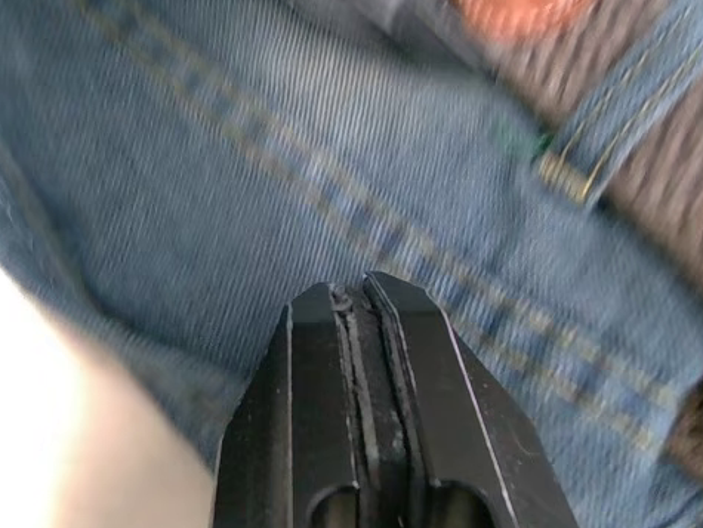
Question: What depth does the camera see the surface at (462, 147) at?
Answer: 11.0 cm

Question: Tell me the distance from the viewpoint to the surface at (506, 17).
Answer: 11.2 cm

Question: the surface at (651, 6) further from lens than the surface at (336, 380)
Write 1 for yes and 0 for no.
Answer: 1

